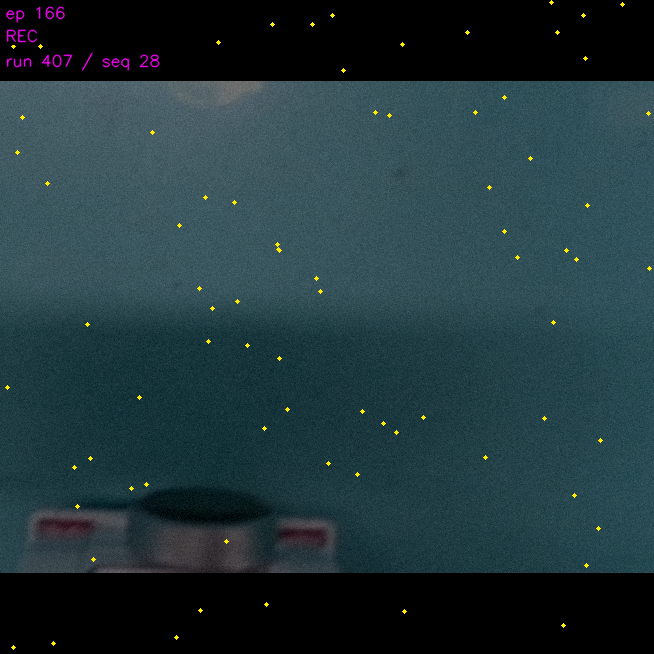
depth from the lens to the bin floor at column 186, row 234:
172 mm.
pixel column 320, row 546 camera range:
156 mm.
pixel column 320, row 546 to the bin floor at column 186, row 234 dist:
59 mm.
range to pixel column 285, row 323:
177 mm.
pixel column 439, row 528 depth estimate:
188 mm.
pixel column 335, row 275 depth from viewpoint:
178 mm.
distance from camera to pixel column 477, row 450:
188 mm.
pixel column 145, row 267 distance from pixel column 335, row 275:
34 mm.
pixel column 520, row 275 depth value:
185 mm.
